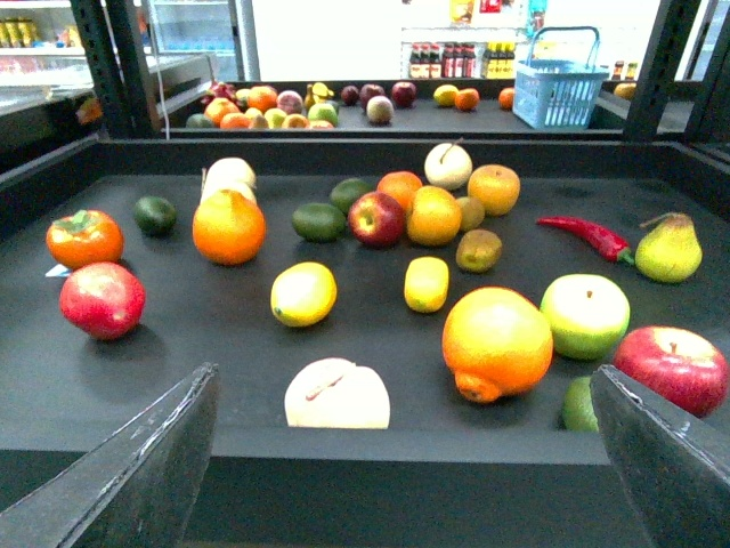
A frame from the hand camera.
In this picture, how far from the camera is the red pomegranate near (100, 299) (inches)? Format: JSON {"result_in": 18.2}
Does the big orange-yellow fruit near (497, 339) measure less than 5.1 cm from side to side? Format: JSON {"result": false}
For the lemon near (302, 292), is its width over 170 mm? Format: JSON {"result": false}
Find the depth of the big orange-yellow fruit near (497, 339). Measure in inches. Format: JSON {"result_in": 14.8}
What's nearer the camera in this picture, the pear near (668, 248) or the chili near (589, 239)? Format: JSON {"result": "pear"}
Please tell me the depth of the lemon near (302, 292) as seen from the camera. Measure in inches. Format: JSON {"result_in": 19.4}
